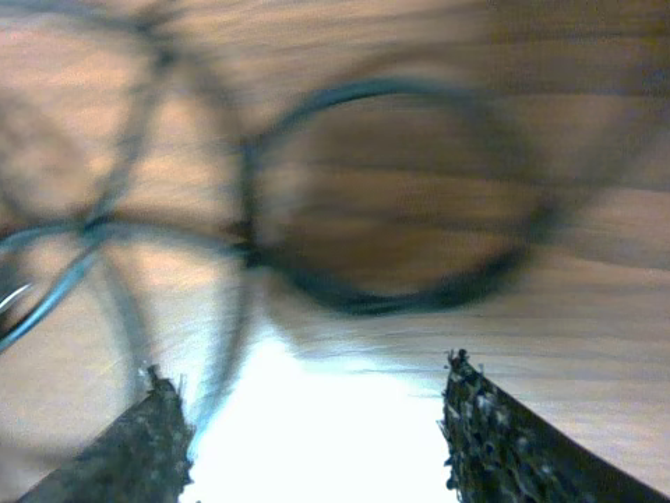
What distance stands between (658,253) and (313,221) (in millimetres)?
93

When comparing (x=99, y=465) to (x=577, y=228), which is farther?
(x=577, y=228)

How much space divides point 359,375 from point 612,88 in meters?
0.105

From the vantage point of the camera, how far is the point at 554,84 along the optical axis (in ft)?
0.415

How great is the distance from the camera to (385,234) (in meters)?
0.133

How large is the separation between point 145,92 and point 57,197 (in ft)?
0.149

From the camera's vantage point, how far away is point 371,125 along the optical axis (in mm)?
132

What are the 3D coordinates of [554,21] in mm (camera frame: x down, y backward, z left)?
(-62, -126, -59)

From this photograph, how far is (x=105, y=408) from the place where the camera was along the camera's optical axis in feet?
0.474

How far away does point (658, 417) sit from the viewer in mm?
128

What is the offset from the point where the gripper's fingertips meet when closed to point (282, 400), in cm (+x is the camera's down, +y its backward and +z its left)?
(1.1, -4.4, 0.9)

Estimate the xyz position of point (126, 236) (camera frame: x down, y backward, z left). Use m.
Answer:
(-0.005, -0.141, 0.067)

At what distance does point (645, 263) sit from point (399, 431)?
0.267 ft

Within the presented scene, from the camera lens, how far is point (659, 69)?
124mm

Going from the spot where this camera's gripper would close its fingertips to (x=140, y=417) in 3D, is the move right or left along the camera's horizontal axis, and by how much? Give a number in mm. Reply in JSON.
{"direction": "left", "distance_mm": 26}

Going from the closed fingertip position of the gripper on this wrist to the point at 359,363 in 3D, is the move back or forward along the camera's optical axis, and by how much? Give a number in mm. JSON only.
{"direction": "forward", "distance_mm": 41}

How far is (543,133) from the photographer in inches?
5.01

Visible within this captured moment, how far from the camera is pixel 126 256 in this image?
0.463ft

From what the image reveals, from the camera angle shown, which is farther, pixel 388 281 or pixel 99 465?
pixel 388 281

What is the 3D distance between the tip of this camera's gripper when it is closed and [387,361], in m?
0.046

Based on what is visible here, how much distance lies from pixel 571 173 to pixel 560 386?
5.9 cm

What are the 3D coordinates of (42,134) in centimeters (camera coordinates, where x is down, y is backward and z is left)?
(-3.9, -14.2, 9.7)

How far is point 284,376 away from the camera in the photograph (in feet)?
0.452
